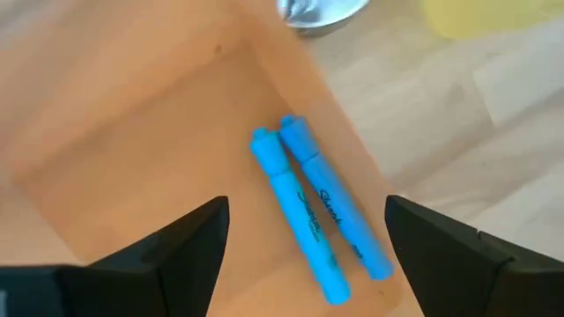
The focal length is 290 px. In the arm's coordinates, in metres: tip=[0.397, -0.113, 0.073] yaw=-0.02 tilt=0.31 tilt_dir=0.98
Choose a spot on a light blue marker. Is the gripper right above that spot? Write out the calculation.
Light blue marker: at (296, 136)
Spot straight below the gripper: (283, 183)
Offset right in the picture ≈ 0.007 m
Offset up in the picture ≈ 0.028 m
Picture right, in the arm's axes = (cos(yaw), sin(yaw)) = (cos(-0.02), sin(-0.02)) = (1.000, -0.020)
Picture up, in the arm's axes = (-sin(yaw), cos(yaw)) = (0.020, 1.000)
Move = offset right × picture right + offset up × picture up = 0.007 × (1.000, -0.020) + 0.028 × (0.020, 1.000) = (0.008, 0.028) m
New position = tip + move = (0.397, -0.113) + (0.008, 0.028) = (0.405, -0.085) m
Distance to move = √(0.008² + 0.028²) = 0.029 m
Lined up (within 0.02 m)? 0.029 ≥ 0.02, so no
